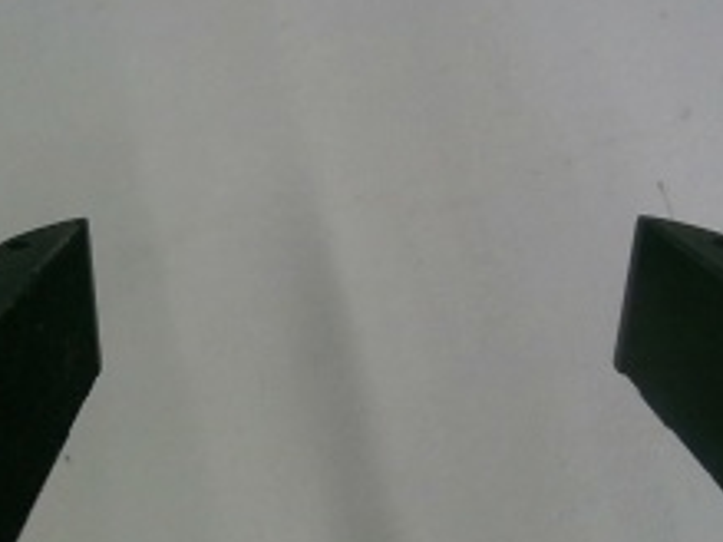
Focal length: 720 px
Of point (x=496, y=14) and point (x=37, y=418), the one sitting further away is point (x=496, y=14).
The range from the camera to point (x=130, y=368) is 21.6 cm.
The segment joining point (x=384, y=209) and point (x=467, y=358) has a length of 5.2 cm.
